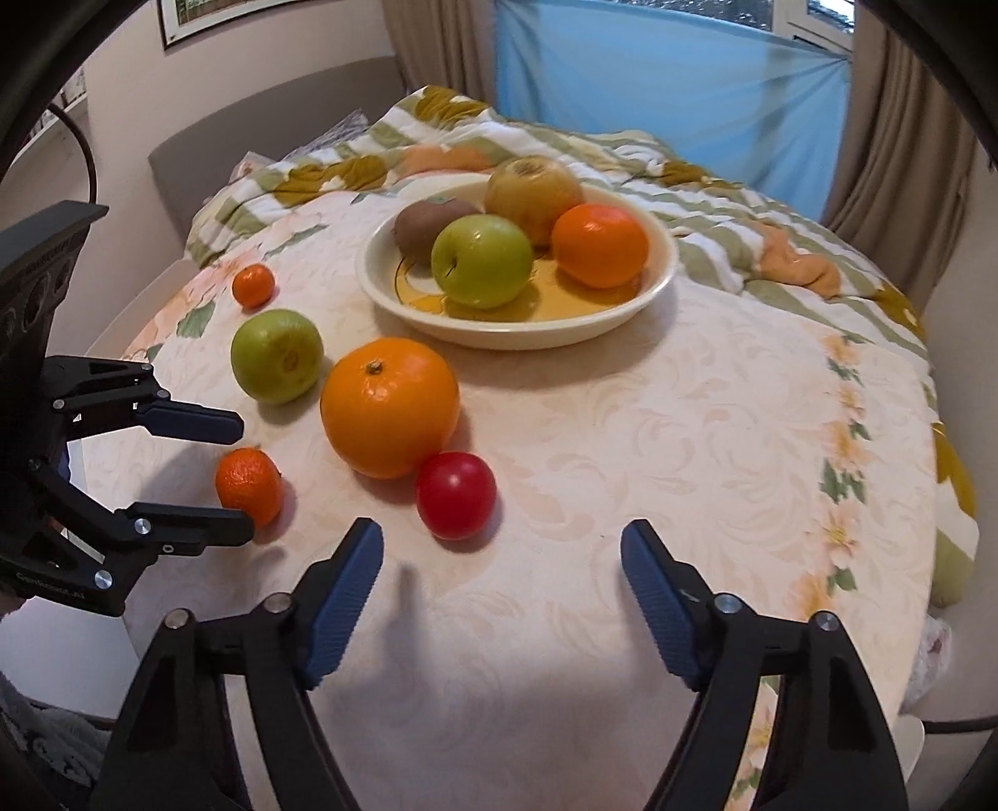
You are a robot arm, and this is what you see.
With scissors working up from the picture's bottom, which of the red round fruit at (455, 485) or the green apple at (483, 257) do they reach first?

The red round fruit

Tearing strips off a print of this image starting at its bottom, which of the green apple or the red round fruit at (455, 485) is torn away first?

The red round fruit

